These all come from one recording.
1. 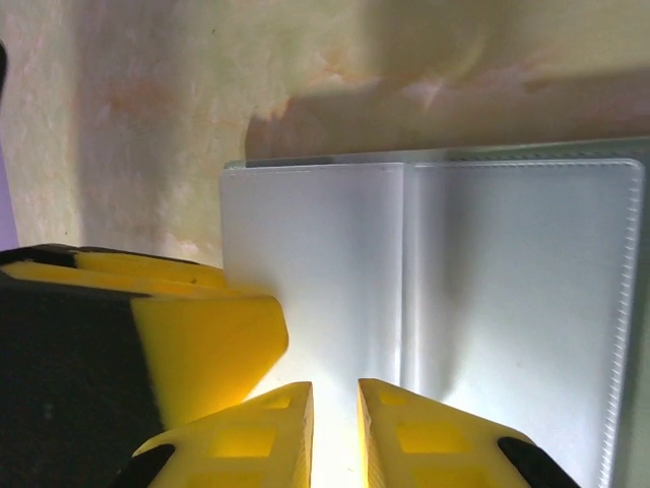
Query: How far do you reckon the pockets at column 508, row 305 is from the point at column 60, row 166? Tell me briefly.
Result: It comes to 36.8 centimeters.
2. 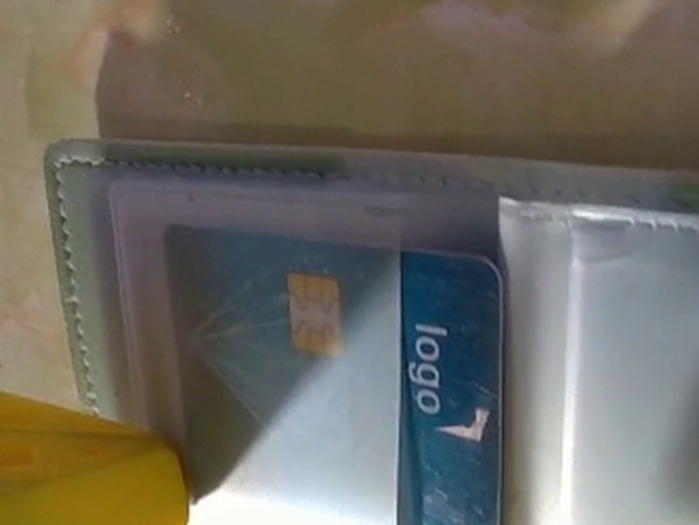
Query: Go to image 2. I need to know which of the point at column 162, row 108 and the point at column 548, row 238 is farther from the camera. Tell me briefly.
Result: My answer is the point at column 162, row 108.
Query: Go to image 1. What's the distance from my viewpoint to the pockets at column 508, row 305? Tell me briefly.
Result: It's roughly 10.2 centimeters from the lens.
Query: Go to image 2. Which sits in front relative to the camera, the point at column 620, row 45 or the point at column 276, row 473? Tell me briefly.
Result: That would be the point at column 620, row 45.
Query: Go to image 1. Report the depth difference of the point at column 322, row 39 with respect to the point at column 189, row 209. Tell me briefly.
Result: Roughly -7.4 centimeters.
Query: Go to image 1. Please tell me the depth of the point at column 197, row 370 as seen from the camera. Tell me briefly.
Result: It's 8.6 centimeters away.
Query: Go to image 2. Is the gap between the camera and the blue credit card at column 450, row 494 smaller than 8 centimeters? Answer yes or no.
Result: no
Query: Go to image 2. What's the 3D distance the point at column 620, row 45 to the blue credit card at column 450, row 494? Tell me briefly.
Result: Looks like 5.7 centimeters.
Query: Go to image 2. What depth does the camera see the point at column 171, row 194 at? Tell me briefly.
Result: About 12.2 centimeters.
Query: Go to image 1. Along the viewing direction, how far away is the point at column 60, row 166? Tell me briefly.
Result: 33.3 centimeters, roughly.
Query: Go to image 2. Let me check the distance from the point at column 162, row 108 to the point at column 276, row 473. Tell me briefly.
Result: Estimated: 5.9 centimeters.
